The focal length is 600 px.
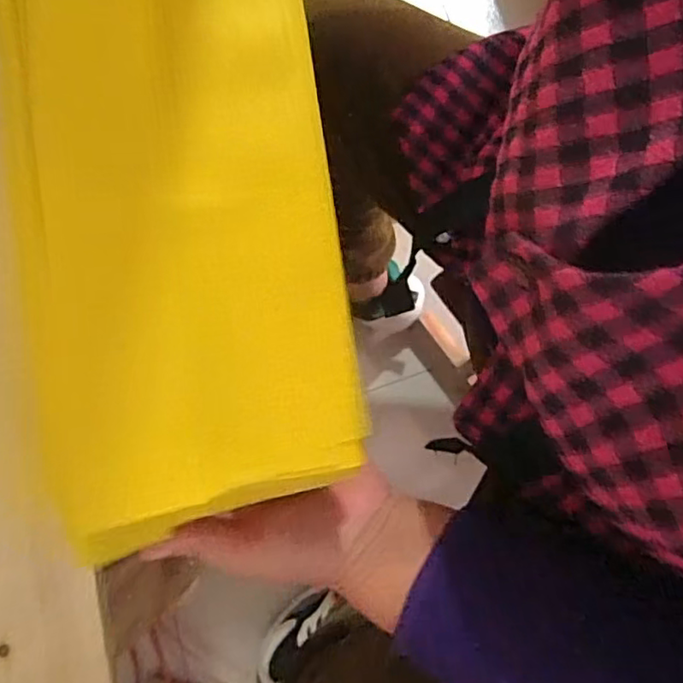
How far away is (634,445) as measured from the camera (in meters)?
0.220

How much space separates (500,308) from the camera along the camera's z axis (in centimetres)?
25.8

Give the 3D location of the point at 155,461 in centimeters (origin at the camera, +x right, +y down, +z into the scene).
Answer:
(-7.5, 4.4, 26.8)

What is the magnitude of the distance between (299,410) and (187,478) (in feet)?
0.172

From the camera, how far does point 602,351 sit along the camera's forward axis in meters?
0.211

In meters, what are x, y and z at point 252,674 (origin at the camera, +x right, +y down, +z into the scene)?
(-0.101, 0.380, 0.831)

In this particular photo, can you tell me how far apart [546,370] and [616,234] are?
64 millimetres

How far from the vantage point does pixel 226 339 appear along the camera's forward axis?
28.0cm

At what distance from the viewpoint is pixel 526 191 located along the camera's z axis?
228 millimetres

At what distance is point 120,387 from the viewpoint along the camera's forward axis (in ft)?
0.898

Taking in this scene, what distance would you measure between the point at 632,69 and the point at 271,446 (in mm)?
209

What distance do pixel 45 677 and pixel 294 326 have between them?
10.90 inches

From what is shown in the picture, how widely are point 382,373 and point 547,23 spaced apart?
0.641m

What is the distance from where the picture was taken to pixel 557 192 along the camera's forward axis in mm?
214

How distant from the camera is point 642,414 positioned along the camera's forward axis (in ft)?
0.705

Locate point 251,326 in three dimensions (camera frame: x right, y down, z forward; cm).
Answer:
(-4.0, -1.1, 28.2)

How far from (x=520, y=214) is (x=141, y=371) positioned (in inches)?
6.92

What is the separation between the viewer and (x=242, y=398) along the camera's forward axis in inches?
10.95
